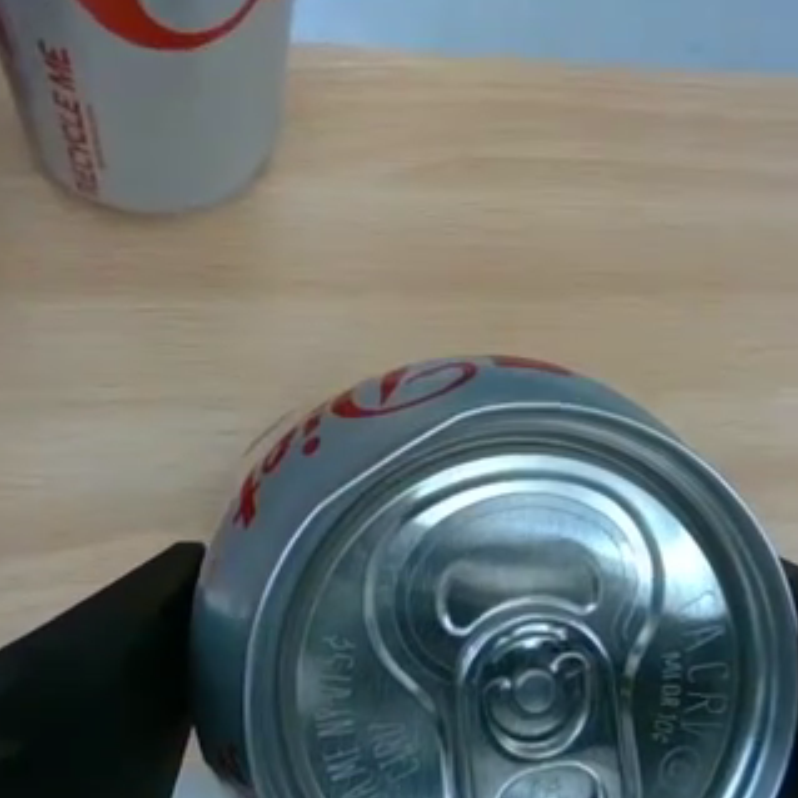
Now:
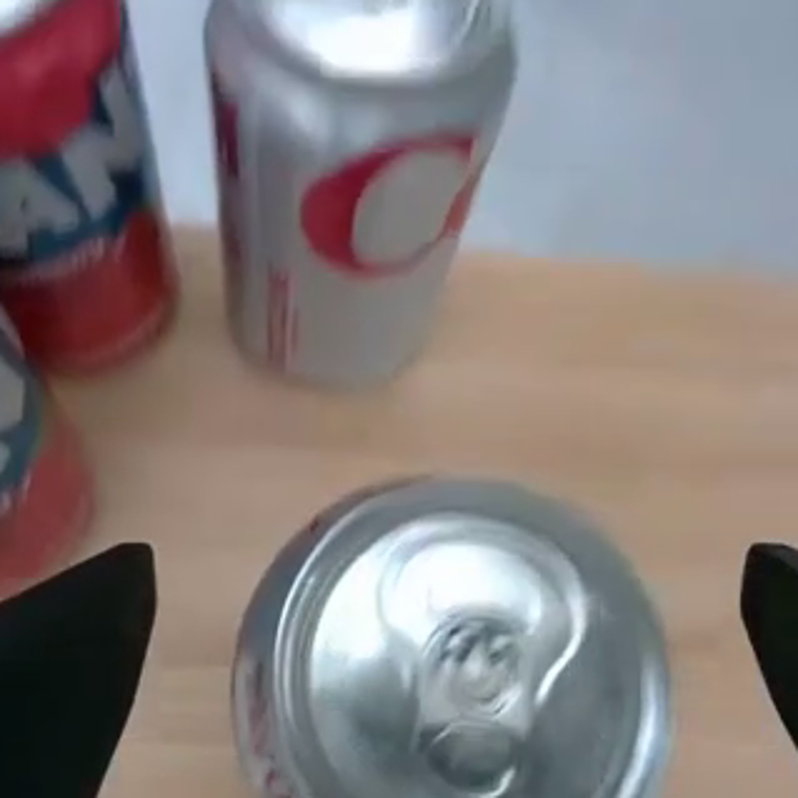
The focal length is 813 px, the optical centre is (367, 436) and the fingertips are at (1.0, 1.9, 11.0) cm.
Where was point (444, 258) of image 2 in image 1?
[275, 30]
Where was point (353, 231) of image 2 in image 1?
out of view
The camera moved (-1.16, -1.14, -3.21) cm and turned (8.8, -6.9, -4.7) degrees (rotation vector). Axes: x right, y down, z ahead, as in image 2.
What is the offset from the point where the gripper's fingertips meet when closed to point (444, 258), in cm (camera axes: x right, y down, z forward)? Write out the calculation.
Same point in image 1: (275, 30)
Lens distortion: small
Without the rotation = (275, 30) rotated by (-8.8, 6.9, 4.7) degrees = (402, 175)
Shift in y = 175 − 258 = -83 px
Pixels from centre = 175 − 436 = -261 px
Depth = (focal length × move down − pixels from centre × move ahead) ÷ shift = (813 × (-1.14) − (-261) × (-3.21)) ÷ (-83) = (-926.82 − 837.81) ÷ (-83) = -1764.63 ÷ (-83) = 21.3 cm
Right of the camera = (x − centre x) × depth ÷ focal length = (444 − 367) × 21.3 ÷ 813 = 2.0 cm
Down from the camera = (y − centre y) × depth ÷ focal length = (258 − 436) × 21.3 ÷ 813 = -4.7 cm
Offset = (right, down, depth) − fingertips = (2.0, -4.7, 21.3) − (1.0, 1.9, 11.0) = (1.0, -6.6, 10.3) cm
Between the fingers? no
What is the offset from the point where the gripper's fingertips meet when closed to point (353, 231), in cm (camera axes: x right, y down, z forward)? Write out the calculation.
Same point in image 1: out of view, so can't triangulate
Estimated depth ≈ 17.3 cm
Right of the camera = (x − centre x) × depth ÷ focal length = (353 − 367) × 17.3 ÷ 813 = -0.3 cm
Down from the camera = (y − centre y) × depth ÷ focal length = (231 − 436) × 17.3 ÷ 813 = -4.4 cm
Offset = (right, down, depth) − fingertips = (-0.3, -4.4, 17.3) − (1.0, 1.9, 11.0) = (-1.3, -6.3, 6.3) cm
Between the fingers? no
